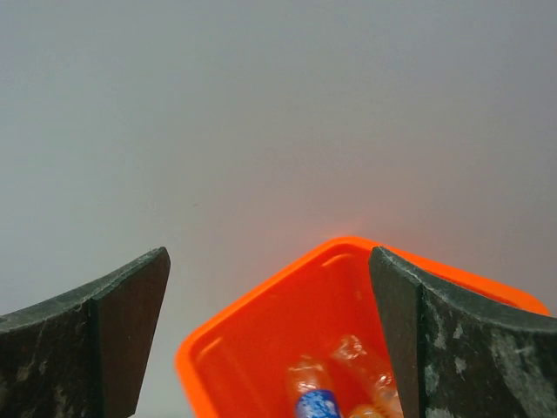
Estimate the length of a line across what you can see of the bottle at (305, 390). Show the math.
Real span ≈ 6.0 cm
Opposite edges: (289, 394), (332, 384)
Apparent span = √((332 - 289)² + (394 - 384)²) = 44 px
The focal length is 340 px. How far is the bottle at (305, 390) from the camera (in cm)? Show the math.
Depth = focal length × real span / apparent span = 340 × 6.0 / 44 = 46.4 cm
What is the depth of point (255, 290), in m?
0.47
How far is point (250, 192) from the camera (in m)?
0.51
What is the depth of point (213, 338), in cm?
43.0
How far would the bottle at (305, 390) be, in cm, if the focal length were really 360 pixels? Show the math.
Depth = focal length × real span / apparent span = 360 × 6.0 / 44 = 49.1 cm
